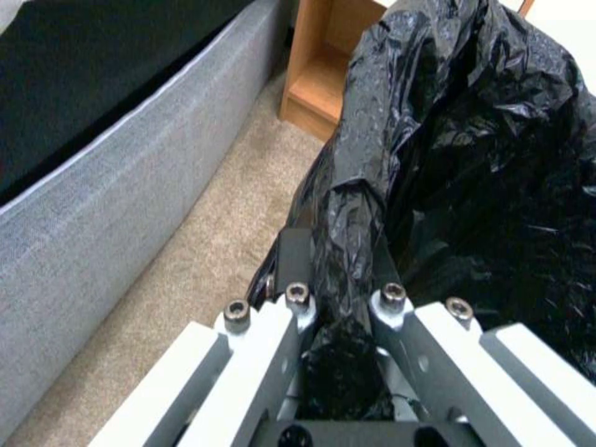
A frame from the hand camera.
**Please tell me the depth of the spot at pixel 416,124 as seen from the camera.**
About 15.3 centimeters from the camera.

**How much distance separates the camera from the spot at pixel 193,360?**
Maybe 7.6 centimeters.

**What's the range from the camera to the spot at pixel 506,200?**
Close to 18.9 centimeters.

